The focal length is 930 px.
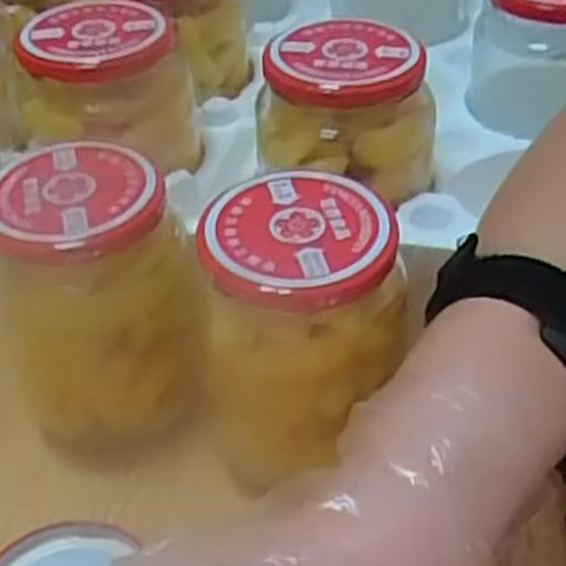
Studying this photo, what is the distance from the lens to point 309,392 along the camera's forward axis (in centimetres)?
33.5

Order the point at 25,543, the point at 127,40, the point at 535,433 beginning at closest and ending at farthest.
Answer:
1. the point at 535,433
2. the point at 25,543
3. the point at 127,40

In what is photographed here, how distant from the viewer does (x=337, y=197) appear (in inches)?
13.56

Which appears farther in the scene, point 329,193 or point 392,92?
point 392,92

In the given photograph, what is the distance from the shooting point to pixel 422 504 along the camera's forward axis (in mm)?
255

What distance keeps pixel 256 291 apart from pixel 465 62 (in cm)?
28.6

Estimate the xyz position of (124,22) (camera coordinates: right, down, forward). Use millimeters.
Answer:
(-74, -122, 442)

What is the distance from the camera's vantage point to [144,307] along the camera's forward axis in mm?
366

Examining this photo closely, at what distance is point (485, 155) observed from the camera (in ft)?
1.532

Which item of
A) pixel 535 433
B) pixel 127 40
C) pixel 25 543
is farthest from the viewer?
pixel 127 40

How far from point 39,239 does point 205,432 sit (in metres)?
0.124

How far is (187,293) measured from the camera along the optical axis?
375 mm

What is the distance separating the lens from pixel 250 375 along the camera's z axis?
336 mm

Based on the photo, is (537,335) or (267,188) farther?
(267,188)

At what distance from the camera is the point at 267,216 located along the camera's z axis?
1.110 feet

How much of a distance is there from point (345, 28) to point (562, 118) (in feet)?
0.383

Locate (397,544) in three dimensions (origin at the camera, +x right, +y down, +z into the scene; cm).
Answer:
(3.0, 6.9, 24.6)

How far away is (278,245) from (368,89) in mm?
98

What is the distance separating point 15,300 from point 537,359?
7.46 inches

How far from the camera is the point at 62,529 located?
378 millimetres

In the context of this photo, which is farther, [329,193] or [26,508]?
[26,508]

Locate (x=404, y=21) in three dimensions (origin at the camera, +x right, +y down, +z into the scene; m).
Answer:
(0.084, -0.180, 0.640)

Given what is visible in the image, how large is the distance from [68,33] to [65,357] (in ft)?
0.530
